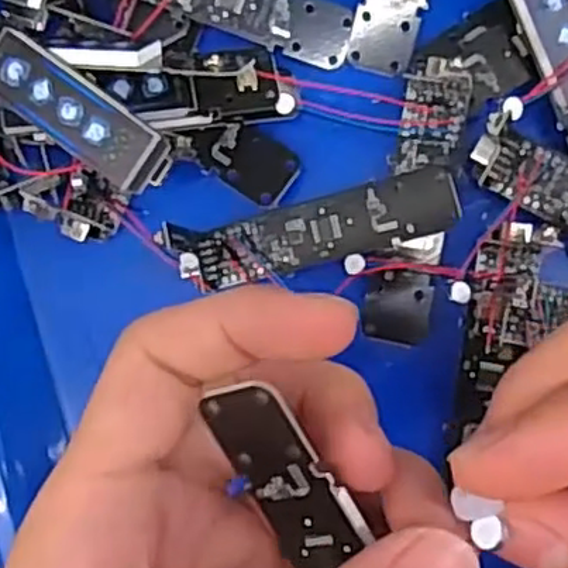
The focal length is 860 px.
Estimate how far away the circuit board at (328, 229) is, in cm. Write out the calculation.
Edges: (176, 262), (460, 198)
True span ≈ 8.2 cm
Apparent span = √((460 - 176)² + (262 - 198)²) = 291 px
Depth = focal length × true span / apparent span = 860 × 8.2 / 291 = 24.2 cm
